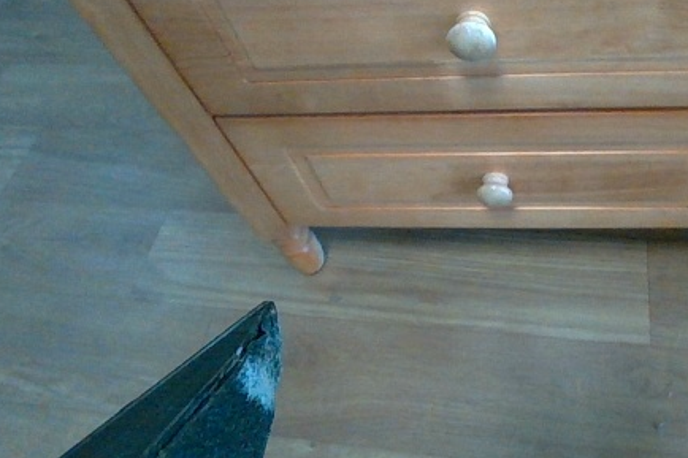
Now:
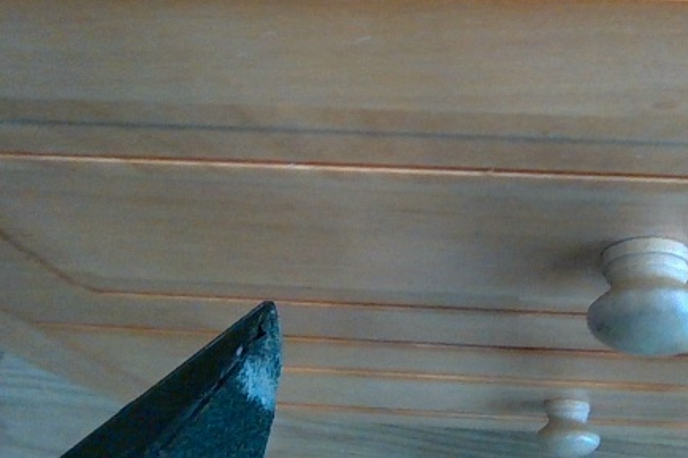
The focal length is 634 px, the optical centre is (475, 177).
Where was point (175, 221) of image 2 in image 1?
[294, 18]
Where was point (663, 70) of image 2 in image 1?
out of view
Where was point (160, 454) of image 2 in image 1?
on the gripper
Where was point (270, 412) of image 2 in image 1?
on the gripper
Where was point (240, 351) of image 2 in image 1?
on the gripper
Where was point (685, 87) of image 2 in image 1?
out of view
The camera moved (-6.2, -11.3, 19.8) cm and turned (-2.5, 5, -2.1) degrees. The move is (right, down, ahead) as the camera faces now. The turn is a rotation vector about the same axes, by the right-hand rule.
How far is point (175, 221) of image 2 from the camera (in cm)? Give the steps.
Match in image 1: (294, 18)
Lens distortion: small
With the camera's turn undone = (294, 18) rotated by (2.5, -5, 2.1) degrees = (237, -25)
Disparity in y = -25 − 221 = -246 px
Pixels from centre = -25 − 177 = -202 px
Depth = (focal length × move down − pixels from centre × move ahead) ÷ disparity = (634 × (-11.3) − (-202) × 19.8) ÷ (-246) = (-7164.2 − (-3999.6)) ÷ (-246) = -3164.6 ÷ (-246) = 12.9 cm
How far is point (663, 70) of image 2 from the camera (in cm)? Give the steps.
Match in image 1: out of view, so can't triangulate
Depth ≈ 8.2 cm
